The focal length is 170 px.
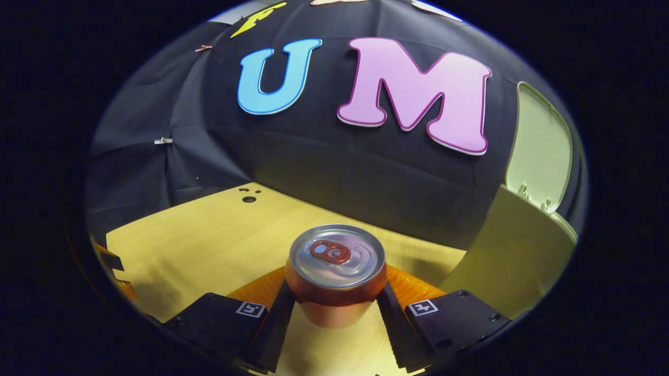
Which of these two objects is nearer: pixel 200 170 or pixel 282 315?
pixel 282 315

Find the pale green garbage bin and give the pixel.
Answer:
(516, 251)

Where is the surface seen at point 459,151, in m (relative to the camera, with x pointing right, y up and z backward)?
(0.280, 0.096, -0.295)

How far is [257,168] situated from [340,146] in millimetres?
393

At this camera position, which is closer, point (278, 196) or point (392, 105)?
point (392, 105)

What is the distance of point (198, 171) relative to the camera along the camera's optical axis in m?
0.622

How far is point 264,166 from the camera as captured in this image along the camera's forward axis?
1.993 ft

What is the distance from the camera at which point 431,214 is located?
408 mm

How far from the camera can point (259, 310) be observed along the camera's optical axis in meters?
0.057

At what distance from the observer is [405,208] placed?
44.1 centimetres

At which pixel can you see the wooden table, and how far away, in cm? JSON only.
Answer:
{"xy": [218, 245], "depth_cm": 32.3}

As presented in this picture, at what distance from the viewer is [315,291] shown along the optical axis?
3.06 inches

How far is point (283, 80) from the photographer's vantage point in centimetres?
37.5

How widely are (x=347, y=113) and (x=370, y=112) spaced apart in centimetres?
5.7

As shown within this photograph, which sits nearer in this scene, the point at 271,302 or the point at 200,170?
the point at 271,302

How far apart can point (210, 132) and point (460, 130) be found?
91.9cm

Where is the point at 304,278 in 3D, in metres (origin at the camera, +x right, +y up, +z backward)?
(-0.017, -0.058, -0.081)

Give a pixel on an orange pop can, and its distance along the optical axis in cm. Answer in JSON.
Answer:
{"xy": [336, 277], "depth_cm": 8.2}

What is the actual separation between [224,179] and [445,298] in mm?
867

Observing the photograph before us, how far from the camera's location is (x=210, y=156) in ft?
2.049
